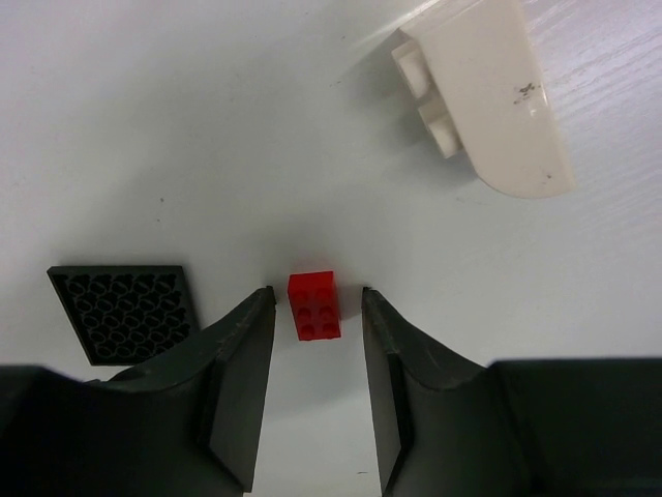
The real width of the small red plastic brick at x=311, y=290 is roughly 1.6 centimeters.
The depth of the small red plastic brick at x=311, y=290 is 13.9 centimeters.
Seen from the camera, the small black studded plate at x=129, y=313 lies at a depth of 15.3 centimeters.
